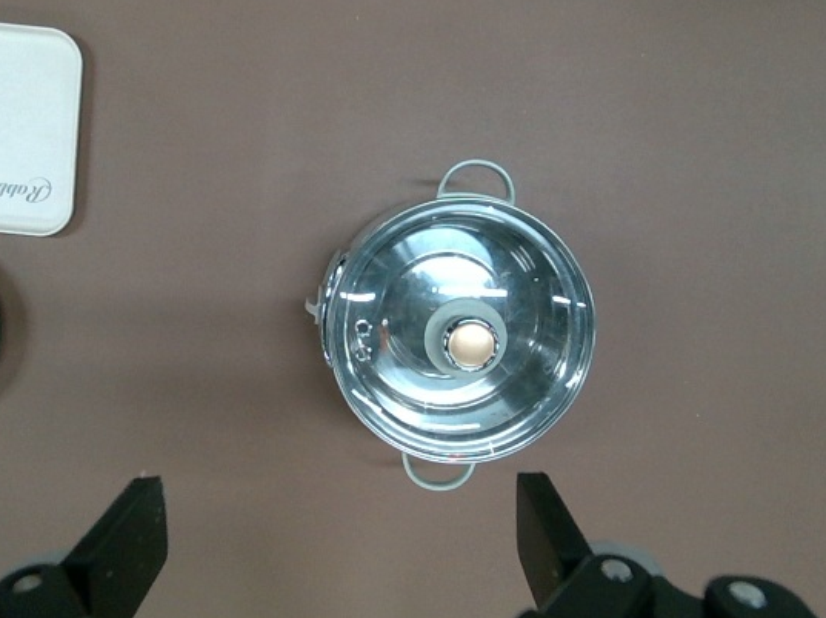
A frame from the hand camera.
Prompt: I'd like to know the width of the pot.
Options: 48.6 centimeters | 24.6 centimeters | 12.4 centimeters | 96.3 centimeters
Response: 24.6 centimeters

